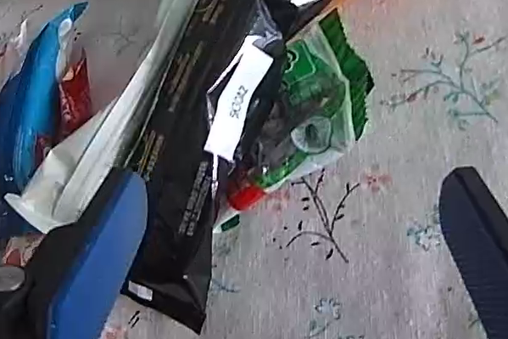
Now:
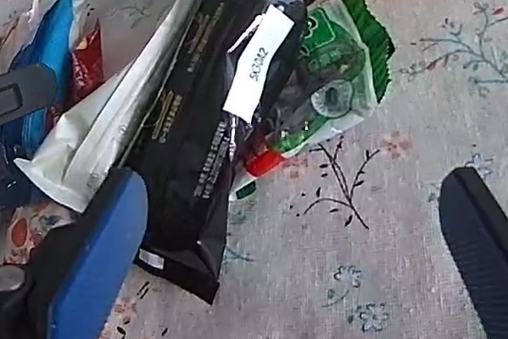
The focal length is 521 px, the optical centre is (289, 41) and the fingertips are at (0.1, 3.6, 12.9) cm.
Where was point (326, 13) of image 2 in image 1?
[306, 45]
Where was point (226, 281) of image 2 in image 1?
[213, 312]
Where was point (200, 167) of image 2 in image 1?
[184, 206]
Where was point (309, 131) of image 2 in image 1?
[289, 166]
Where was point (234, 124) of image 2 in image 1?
[216, 163]
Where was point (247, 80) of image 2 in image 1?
[227, 119]
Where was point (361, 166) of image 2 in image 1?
[342, 199]
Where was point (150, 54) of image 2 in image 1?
[133, 92]
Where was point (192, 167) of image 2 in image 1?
[176, 206]
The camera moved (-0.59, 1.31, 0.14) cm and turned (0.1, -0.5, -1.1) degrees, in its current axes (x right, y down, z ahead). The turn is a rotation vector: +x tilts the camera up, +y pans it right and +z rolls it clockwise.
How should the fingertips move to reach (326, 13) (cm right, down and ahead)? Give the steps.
In image 1: (306, 45)
Lens distortion: small
Without the rotation = (306, 45) rotated by (-0.1, 0.5, 1.1) degrees = (310, 46)
Parallax in y = 46 - 13 = 33 px
Pixels from centre = 46 - 41 = 5 px
Depth = (focal length * move down - pixels from centre * move ahead) / parallax = (521 * 1.31 - 5 * 0.14) / 33 = (682.51 - 0.7) / 33 = 681.81 / 33 = 20.7 cm
Right of the camera = (x - centre x) * depth / focal length = (326 - 289) * 20.7 / 521 = 1.5 cm
Down from the camera = (y - centre y) * depth / focal length = (13 - 41) * 20.7 / 521 = -1.1 cm
Offset = (right, down, depth) - fingertips = (1.5, -1.1, 20.7) - (0.1, 3.6, 12.9) = (1.4, -4.7, 7.8) cm
Would the fingertips close on that exact spot? no
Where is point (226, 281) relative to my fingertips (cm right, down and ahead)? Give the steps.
In image 1: (213, 312)
Lens distortion: too large to triangulate
Depth by eye: about 16.2 cm
Right of the camera: about -2.1 cm
Down from the camera: about 8.1 cm
Offset = (right, down, depth) - fingertips = (-2.1, 8.1, 16.2) - (0.1, 3.6, 12.9) = (-2.2, 4.5, 3.3) cm
Would the fingertips close on that exact spot? no
